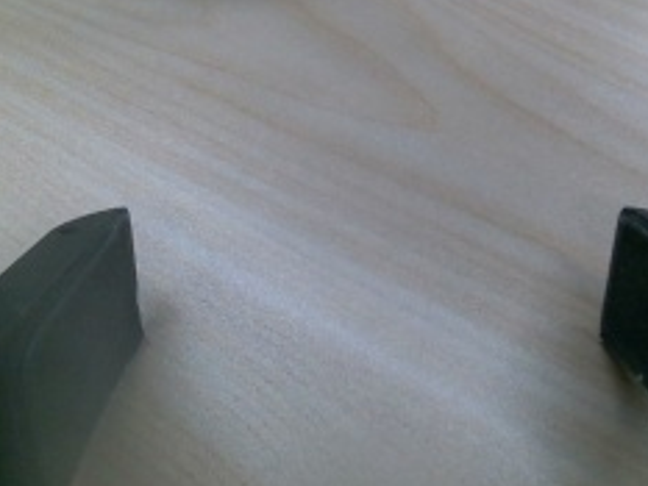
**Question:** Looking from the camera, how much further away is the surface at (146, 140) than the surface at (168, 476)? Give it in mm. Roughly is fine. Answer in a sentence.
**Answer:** The extra depth of the surface at (146, 140) over the surface at (168, 476) is 26 mm.

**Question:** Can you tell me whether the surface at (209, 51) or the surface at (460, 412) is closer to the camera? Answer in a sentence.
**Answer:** Of the surface at (209, 51) and the surface at (460, 412), the lower depth value goes to the surface at (460, 412).

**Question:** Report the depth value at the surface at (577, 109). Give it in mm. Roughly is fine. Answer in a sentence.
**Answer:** The camera is separated from the surface at (577, 109) by 124 mm.

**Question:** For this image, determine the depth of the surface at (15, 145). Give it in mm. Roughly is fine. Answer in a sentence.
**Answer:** The surface at (15, 145) has a depth from the camera of 120 mm.

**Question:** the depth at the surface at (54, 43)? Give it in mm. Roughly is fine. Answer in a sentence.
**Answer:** In camera coordinates, the surface at (54, 43) has a depth of 131 mm.

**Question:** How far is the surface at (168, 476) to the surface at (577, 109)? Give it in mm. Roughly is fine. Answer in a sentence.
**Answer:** The segment joining the surface at (168, 476) and the surface at (577, 109) has a length of 104 mm.

